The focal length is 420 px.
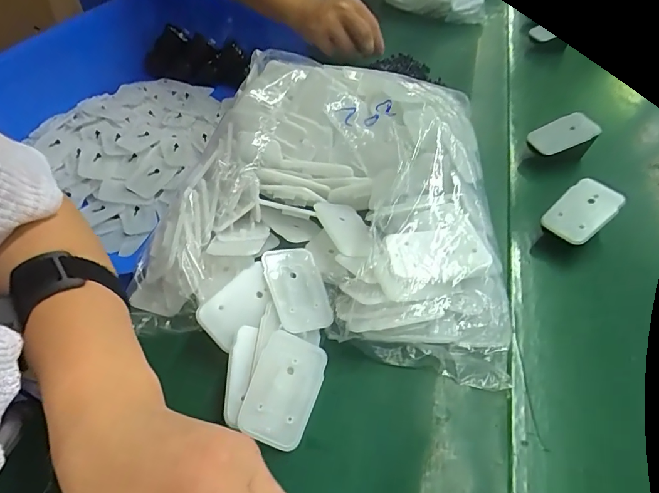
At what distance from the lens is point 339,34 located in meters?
0.556

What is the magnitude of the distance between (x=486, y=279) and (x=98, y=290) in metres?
0.260

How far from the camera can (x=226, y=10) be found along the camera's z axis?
690mm

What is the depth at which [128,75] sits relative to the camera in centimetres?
87.4

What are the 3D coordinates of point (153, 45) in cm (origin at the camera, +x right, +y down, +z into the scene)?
(-33.7, -38.5, 80.5)

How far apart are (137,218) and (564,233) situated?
0.499m

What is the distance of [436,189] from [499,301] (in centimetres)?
10.3

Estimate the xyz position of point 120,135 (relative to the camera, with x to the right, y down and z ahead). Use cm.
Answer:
(-30.5, -16.1, 61.3)

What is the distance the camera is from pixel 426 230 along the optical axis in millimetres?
325

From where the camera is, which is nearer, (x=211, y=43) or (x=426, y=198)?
(x=426, y=198)

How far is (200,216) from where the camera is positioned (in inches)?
13.76

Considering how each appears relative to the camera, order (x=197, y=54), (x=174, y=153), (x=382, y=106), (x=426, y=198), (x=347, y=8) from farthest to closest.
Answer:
1. (x=197, y=54)
2. (x=174, y=153)
3. (x=347, y=8)
4. (x=382, y=106)
5. (x=426, y=198)

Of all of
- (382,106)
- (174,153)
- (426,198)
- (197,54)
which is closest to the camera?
(426,198)

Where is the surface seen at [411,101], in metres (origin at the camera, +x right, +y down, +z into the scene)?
(0.076, -0.134, 0.389)

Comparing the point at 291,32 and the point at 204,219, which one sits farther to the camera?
the point at 291,32

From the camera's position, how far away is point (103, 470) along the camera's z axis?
16.6cm

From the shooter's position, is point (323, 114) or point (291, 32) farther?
point (291, 32)

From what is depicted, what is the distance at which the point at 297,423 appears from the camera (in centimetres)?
26.8

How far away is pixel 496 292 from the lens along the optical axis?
12.25 inches

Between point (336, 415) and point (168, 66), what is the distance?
782 millimetres

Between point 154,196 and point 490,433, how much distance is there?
1.645ft

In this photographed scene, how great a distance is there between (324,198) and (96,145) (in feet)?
1.322

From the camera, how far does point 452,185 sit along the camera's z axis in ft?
1.155
